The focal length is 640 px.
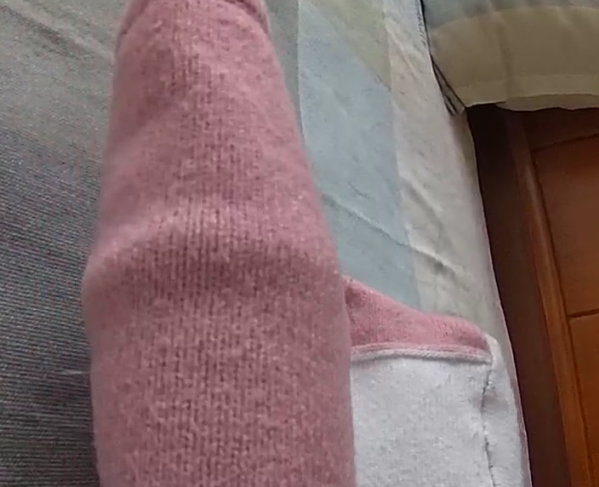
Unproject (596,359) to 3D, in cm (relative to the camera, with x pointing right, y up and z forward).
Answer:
(38.1, -14.0, 75.1)

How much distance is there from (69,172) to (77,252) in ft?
0.100

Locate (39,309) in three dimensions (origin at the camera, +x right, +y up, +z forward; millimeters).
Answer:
(-84, -17, 193)

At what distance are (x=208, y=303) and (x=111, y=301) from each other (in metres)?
0.020

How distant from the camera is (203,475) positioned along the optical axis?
0.110 metres

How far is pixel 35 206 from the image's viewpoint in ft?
0.668

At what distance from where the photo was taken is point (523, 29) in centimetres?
74.4

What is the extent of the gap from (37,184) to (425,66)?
24.80 inches

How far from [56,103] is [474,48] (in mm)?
651

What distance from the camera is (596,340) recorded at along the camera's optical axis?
75.9cm

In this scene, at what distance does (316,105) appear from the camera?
1.430 feet

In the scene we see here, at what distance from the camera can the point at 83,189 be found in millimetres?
228

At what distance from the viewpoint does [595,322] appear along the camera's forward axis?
0.767 meters

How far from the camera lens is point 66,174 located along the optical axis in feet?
0.727

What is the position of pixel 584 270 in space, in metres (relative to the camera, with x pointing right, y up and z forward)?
(0.377, -0.025, 0.795)

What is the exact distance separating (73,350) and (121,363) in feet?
0.306

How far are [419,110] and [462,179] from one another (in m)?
0.134

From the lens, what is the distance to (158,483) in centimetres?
11.0
